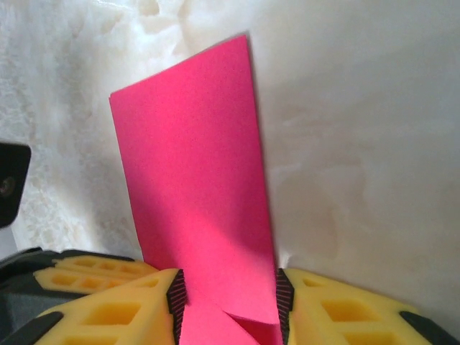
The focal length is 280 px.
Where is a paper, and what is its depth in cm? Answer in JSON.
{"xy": [185, 121], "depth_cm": 11.0}
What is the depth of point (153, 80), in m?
0.119
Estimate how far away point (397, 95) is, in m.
0.061
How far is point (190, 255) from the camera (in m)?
0.129
